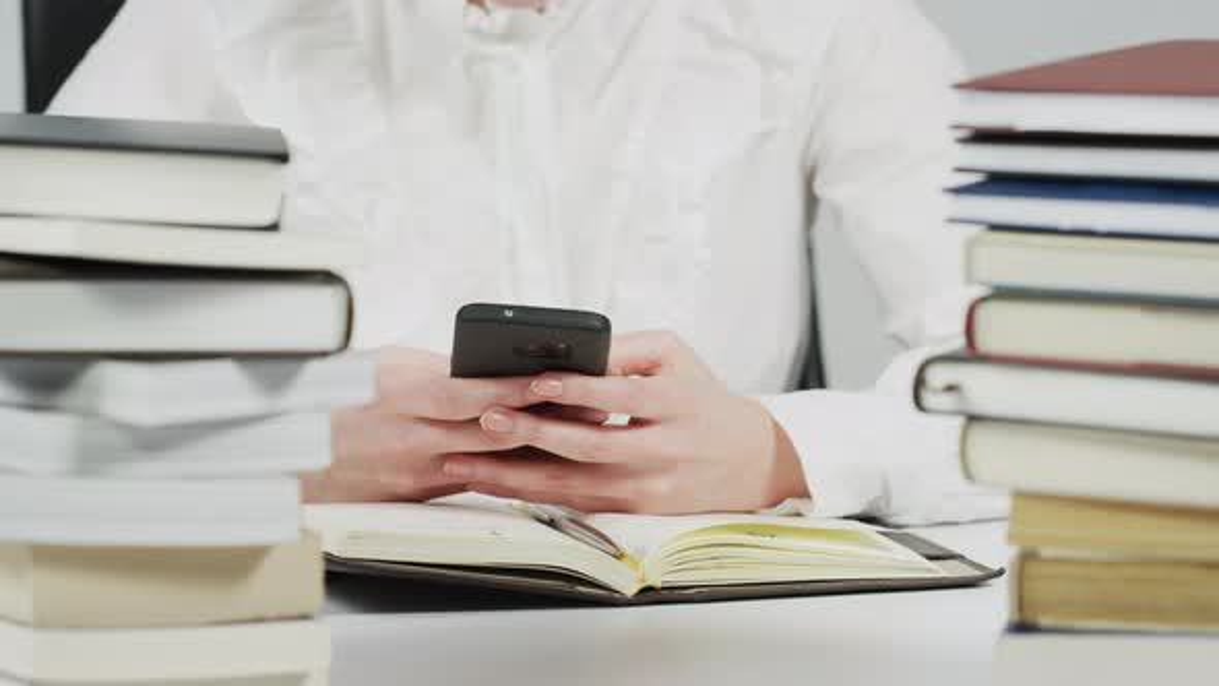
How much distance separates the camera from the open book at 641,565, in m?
1.189 m.
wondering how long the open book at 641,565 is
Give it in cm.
29.0 cm.
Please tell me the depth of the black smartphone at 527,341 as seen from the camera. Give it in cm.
128.4 cm.
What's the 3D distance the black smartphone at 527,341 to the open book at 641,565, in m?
0.142 m.
